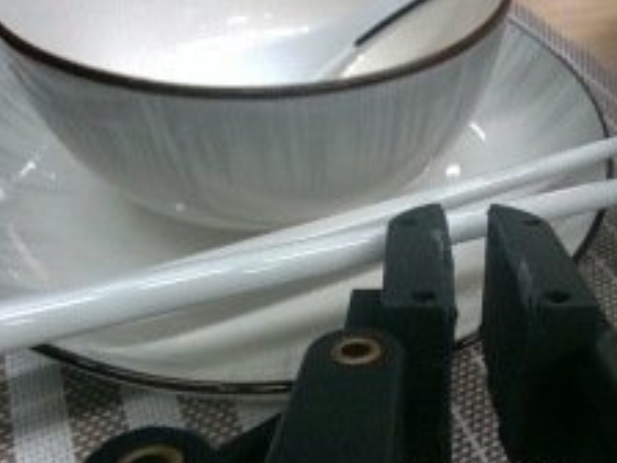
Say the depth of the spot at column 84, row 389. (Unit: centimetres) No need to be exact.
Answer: 15 centimetres
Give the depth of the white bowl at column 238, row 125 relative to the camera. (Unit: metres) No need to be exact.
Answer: 0.10 metres
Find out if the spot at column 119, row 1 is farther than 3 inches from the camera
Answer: yes
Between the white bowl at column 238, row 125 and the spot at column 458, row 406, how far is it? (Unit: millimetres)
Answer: 83 millimetres
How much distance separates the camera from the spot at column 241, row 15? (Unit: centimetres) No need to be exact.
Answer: 18 centimetres
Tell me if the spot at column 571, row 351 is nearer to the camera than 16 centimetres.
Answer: yes
